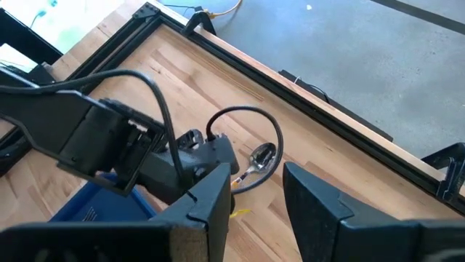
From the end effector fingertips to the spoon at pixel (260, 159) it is 34 cm.
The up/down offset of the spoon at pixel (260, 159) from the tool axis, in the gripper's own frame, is 15 cm down.
